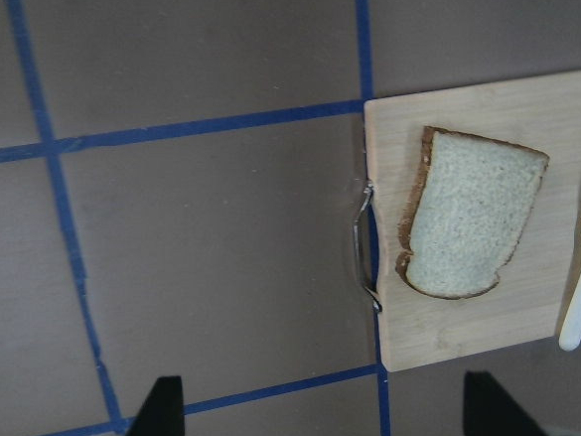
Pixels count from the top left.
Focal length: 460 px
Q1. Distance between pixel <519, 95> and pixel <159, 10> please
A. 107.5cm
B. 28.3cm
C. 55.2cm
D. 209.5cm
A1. B.

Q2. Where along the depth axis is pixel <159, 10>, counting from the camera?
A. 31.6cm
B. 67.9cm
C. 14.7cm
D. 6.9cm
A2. A.

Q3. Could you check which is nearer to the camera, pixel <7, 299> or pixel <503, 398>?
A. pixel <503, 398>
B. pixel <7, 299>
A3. A.

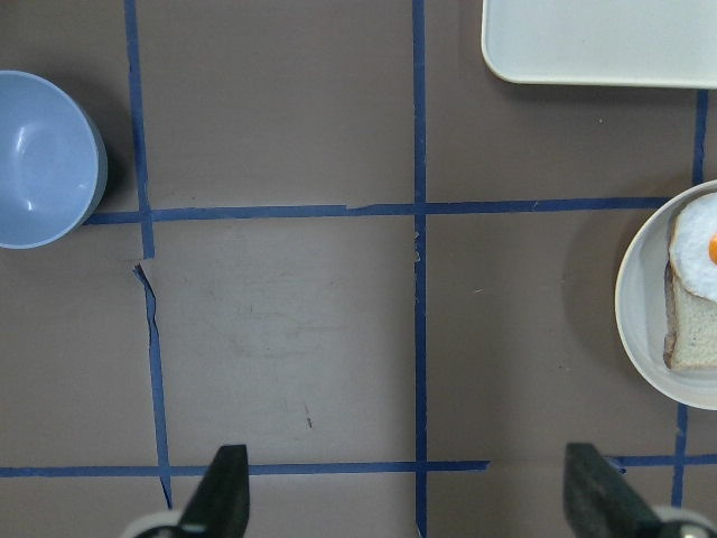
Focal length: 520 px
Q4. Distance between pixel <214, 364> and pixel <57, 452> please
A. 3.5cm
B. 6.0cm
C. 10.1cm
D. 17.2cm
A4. D.

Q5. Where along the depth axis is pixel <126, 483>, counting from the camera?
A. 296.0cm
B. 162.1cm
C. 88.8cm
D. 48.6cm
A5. D.

